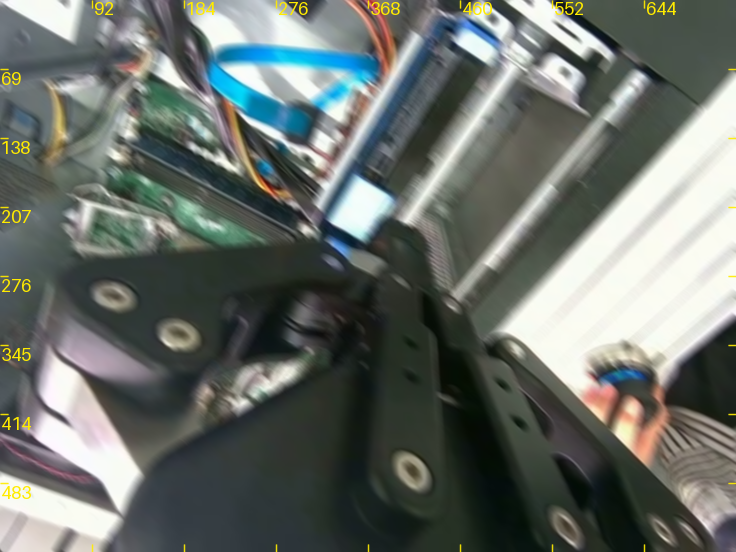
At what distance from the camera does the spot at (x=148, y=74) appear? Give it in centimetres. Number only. 32.2
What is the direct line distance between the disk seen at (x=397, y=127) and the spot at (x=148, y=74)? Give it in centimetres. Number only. 22.5
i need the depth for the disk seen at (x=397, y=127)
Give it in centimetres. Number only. 19.6
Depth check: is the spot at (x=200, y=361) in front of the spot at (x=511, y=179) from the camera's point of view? yes
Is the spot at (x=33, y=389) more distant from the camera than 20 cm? no
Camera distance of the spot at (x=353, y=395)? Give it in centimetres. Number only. 8.2
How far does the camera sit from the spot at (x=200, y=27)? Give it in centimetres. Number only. 31.6
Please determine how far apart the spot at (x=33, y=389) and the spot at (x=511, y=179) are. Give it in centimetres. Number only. 25.7
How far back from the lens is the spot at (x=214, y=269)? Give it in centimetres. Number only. 8.8
